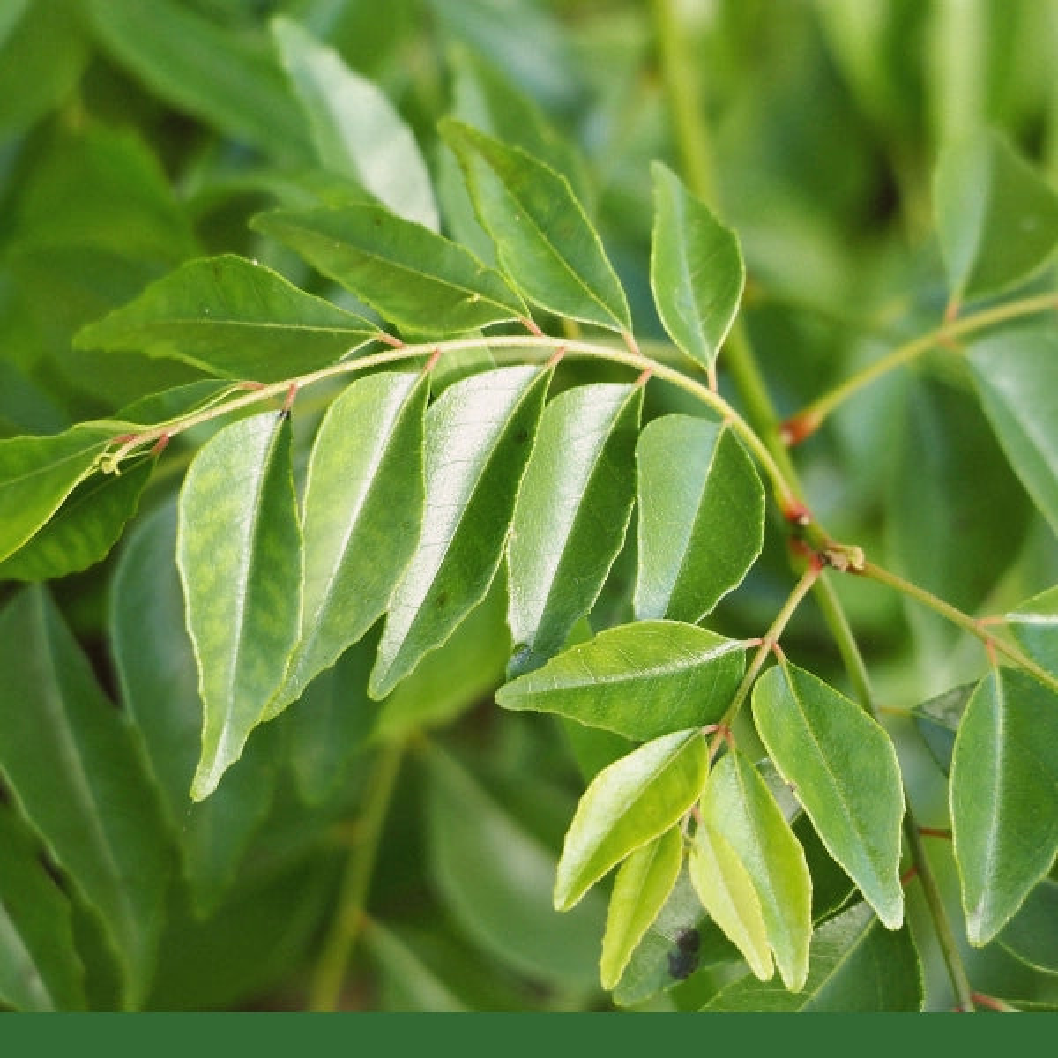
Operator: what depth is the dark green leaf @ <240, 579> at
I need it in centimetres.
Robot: 17.8 cm.
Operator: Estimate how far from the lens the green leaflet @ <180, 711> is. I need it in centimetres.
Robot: 21.4 cm.
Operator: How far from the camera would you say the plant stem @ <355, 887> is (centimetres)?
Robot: 29.7 cm.
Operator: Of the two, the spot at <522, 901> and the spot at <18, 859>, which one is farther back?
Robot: The spot at <522, 901>.
